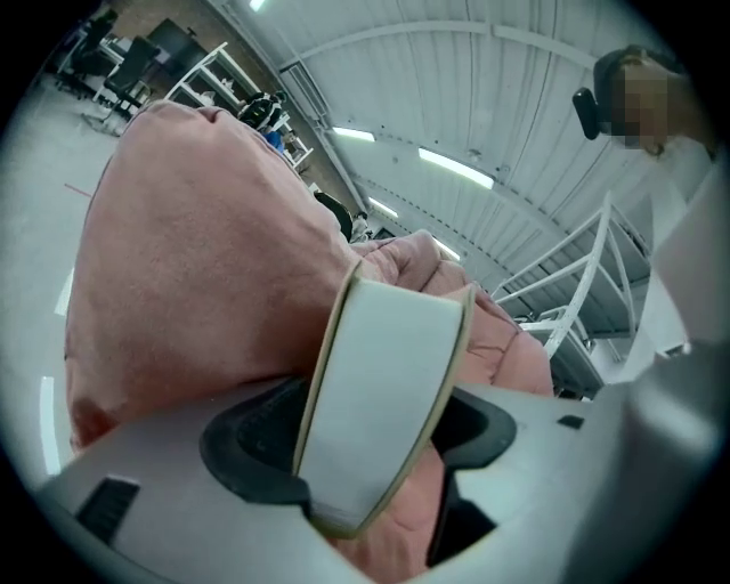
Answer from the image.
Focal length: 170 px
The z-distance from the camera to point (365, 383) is 7.0 cm.
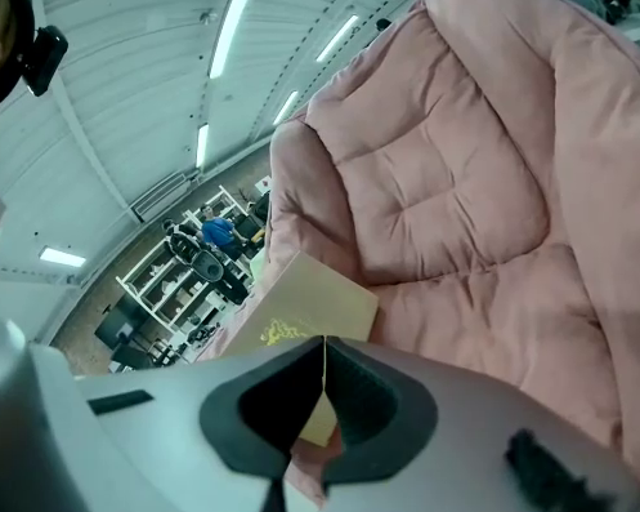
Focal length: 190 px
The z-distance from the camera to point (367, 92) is 31.4 cm.
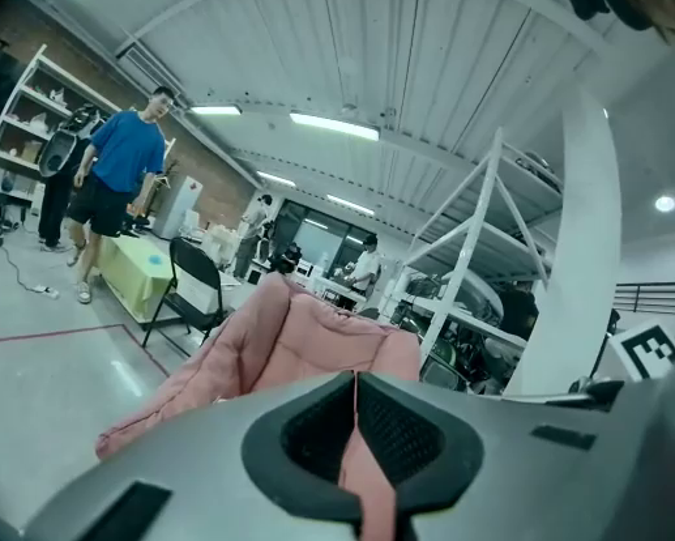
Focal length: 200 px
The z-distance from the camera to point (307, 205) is 509.8 cm.
